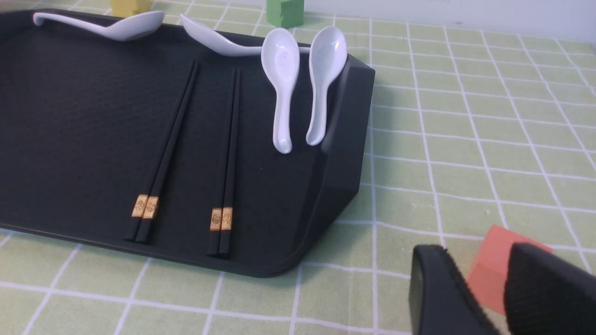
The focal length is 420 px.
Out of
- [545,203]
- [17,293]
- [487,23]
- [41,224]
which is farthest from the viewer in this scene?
[487,23]

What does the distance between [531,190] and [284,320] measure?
0.224 metres

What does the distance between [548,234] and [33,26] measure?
1.855 feet

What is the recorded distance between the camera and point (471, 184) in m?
0.339

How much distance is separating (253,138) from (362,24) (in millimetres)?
281

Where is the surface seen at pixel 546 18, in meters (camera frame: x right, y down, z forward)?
(0.310, -0.204, 0.550)

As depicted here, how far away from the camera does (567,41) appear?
552 millimetres

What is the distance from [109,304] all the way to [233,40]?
32.5 centimetres

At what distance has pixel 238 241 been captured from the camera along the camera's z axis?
0.282 metres

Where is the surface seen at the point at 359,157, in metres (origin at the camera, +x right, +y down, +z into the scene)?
(0.039, -0.013, 0.311)

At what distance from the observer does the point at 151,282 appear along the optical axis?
258 millimetres

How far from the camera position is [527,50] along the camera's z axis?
0.524 metres

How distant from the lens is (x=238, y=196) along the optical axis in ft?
1.026

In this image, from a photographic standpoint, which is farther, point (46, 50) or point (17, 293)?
point (46, 50)

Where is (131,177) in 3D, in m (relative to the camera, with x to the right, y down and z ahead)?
(-0.132, 0.002, 0.320)

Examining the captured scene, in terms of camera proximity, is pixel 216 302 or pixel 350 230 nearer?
pixel 216 302

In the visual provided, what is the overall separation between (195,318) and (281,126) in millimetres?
175

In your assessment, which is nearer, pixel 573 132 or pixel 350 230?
pixel 350 230

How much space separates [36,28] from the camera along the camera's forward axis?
0.488m

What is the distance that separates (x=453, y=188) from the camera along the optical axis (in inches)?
13.18

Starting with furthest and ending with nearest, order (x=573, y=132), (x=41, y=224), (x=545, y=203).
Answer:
(x=573, y=132), (x=545, y=203), (x=41, y=224)

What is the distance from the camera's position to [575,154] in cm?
37.5

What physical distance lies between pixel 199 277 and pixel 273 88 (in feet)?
0.732
